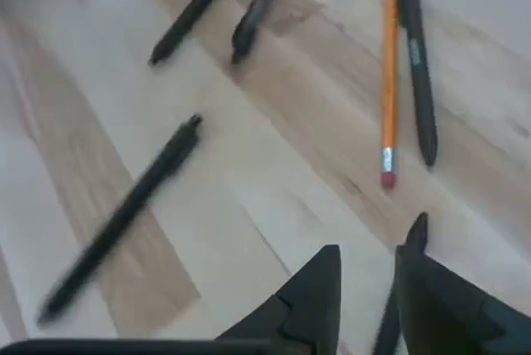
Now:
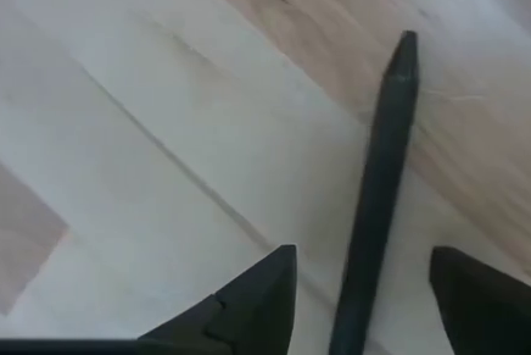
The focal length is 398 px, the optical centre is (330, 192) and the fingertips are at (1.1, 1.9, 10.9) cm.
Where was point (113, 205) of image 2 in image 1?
[235, 286]
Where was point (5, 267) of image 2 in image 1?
[146, 317]
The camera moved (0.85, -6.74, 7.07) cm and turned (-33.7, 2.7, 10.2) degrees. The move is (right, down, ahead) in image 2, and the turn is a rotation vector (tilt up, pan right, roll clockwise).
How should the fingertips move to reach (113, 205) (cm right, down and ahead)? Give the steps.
Same point in image 1: (235, 286)
Lens distortion: small
Corrected for the turn = (235, 286) rotated by (33.7, -2.7, -10.2) degrees = (209, 63)
Disparity in y = 63 − 205 = -142 px
Pixels from centre = 63 − 192 = -129 px
Depth = (focal length × move down − pixels from centre × move ahead) ÷ disparity = (398 × (-6.74) − (-129) × 7.07) ÷ (-142) = (-2682.52 − (-912.03)) ÷ (-142) = -1770.49 ÷ (-142) = 12.5 cm
Right of the camera = (x − centre x) × depth ÷ focal length = (113 − 330) × 12.5 ÷ 398 = -6.8 cm
Down from the camera = (y − centre y) × depth ÷ focal length = (205 − 192) × 12.5 ÷ 398 = 0.4 cm
From the fingertips = (right, down, depth) − fingertips = (-6.8, 0.4, 12.5) − (1.1, 1.9, 10.9) = (-7.9, -1.5, 1.6) cm
Is that point where the fingertips would close? no
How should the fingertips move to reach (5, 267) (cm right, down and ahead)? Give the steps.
Same point in image 1: (146, 317)
Lens distortion: small
Corrected for the turn = (146, 317) rotated by (33.7, -2.7, -10.2) degrees = (132, 110)
Disparity in y = 110 − 267 = -157 px
Pixels from centre = 110 − 192 = -82 px
Depth = (focal length × move down − pixels from centre × move ahead) ÷ disparity = (398 × (-6.74) − (-82) × 7.07) ÷ (-157) = (-2682.52 − (-579.74)) ÷ (-157) = -2102.78 ÷ (-157) = 13.4 cm
Right of the camera ≈ -11.1 cm
Down from the camera ≈ 2.6 cm
From the fingertips = (right, down, depth) − fingertips = (-11.1, 2.6, 13.4) − (1.1, 1.9, 10.9) = (-12.2, 0.7, 2.5) cm
Is that point where the fingertips would close? no
